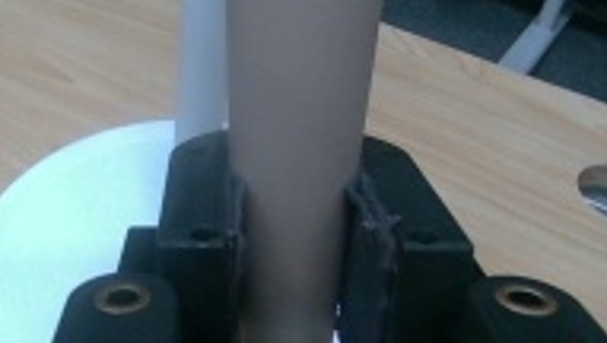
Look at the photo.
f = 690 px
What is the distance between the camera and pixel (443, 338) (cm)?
8.0

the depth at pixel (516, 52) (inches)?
64.4

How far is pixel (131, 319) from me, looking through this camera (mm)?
66

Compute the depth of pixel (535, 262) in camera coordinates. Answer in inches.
14.5

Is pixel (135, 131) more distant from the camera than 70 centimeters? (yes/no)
no

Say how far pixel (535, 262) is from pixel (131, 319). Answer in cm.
33.0

